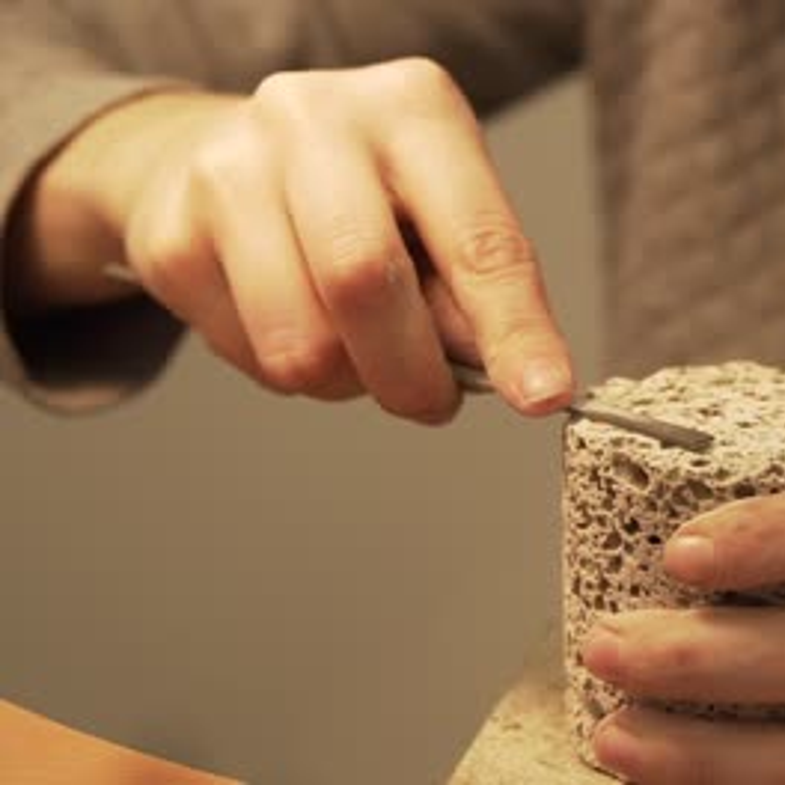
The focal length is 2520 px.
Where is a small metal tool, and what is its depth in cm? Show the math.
Position in the image: (578, 408)
Endpoints: (102, 272), (709, 444)
Apparent span = sqrt((709 - 102)^2 + (444 - 272)^2) = 631 px
True span: about 14.8 cm
Depth = focal length * true span / apparent span = 2520 * 14.8 / 631 = 59.1 cm
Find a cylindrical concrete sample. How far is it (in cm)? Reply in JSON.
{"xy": [691, 486], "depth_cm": 53.4}
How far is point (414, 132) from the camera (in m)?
0.616
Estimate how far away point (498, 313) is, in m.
0.577
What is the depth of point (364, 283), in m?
0.573
